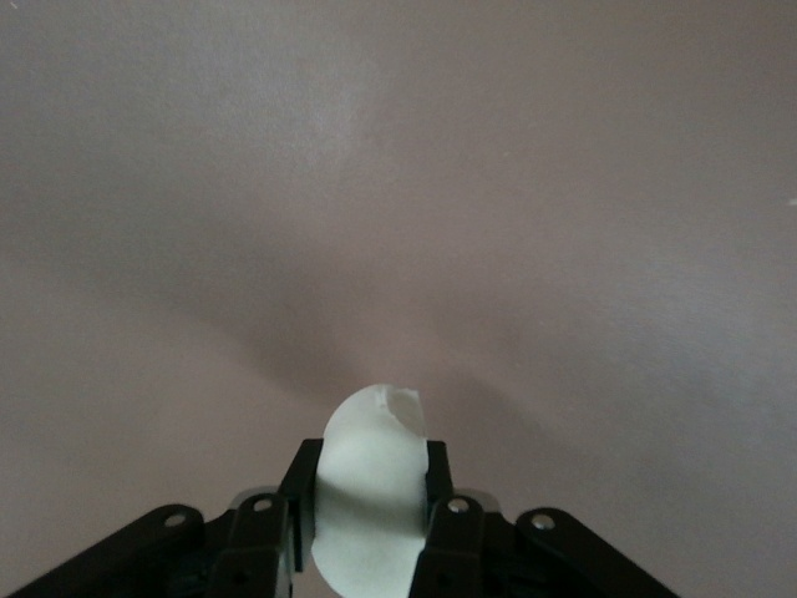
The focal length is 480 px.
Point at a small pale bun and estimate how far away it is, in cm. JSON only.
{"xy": [370, 481], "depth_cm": 12.9}
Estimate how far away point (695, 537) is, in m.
0.258
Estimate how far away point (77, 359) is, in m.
0.258
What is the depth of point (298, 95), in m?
0.226
